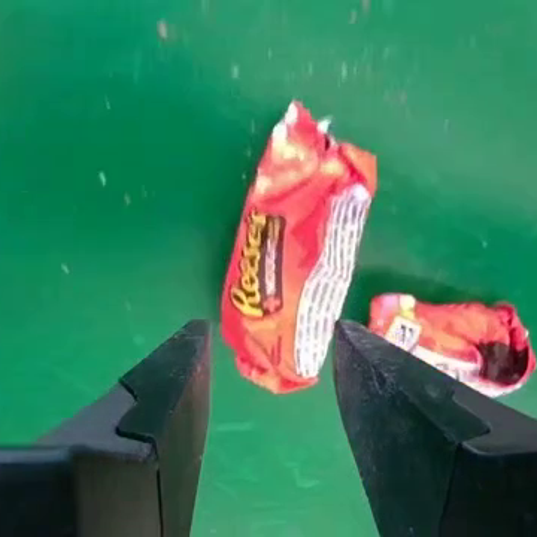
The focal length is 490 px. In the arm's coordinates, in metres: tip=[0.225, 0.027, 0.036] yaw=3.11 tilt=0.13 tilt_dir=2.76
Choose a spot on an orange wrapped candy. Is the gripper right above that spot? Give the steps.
Orange wrapped candy: at (291, 291)
Spot straight below the gripper: (266, 294)
Gap right in the picture: about 0.007 m
Gap up in the picture: about 0.001 m
Picture right, in the arm's axes = (cos(yaw), sin(yaw)) = (cos(3.11), sin(3.11)) = (-1.000, 0.032)
Picture up, in the arm's axes = (-sin(yaw), cos(yaw)) = (-0.032, -1.000)
Move = gap right * picture right + gap up * picture up = 0.007 * (-1.000, 0.032) + 0.001 * (-0.032, -1.000) = (-0.007, -0.001) m
New position = tip + move = (0.225, 0.027) + (-0.007, -0.001) = (0.218, 0.026) m
Length of the move = sqrt((-0.007)^2 + (-0.001)^2) = 0.007 m
Lined up (within 0.02 m)? 0.007 < 0.02, so yes
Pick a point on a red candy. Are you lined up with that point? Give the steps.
Red candy: at (452, 336)
Spot straight below the gripper: (266, 294)
Gap right in the picture: about 0.060 m
Gap up in the picture: about -0.020 m
Picture right, in the arm's axes = (cos(yaw), sin(yaw)) = (cos(3.11), sin(3.11)) = (-1.000, 0.032)
Picture up, in the arm's axes = (-sin(yaw), cos(yaw)) = (-0.032, -1.000)
Move = gap right * picture right + gap up * picture up = 0.060 * (-1.000, 0.032) + (-0.020) * (-0.032, -1.000) = (-0.059, 0.022) m
New position = tip + move = (0.225, 0.027) + (-0.059, 0.022) = (0.166, 0.049) m
Length of the move = sqrt((-0.059)^2 + 0.022^2) = 0.063 m
Lined up (within 0.02 m)? 0.063 >= 0.02, so no
